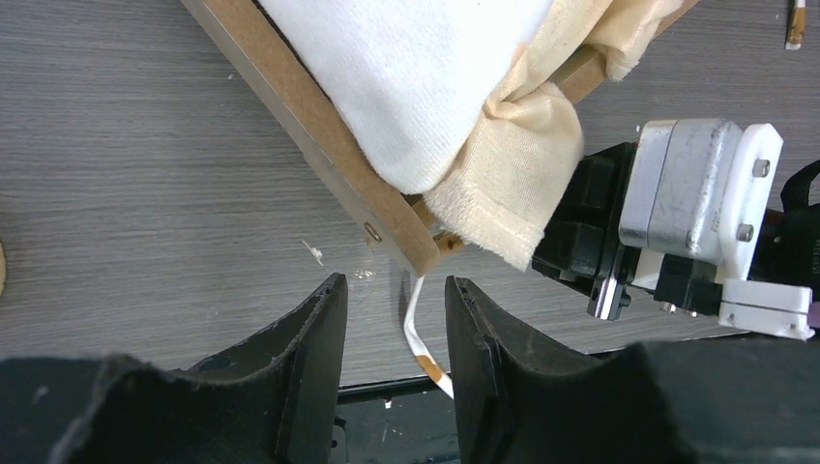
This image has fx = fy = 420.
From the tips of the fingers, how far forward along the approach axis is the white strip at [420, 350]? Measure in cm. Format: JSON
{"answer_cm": 5.3}
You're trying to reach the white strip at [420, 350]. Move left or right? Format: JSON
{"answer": "right"}
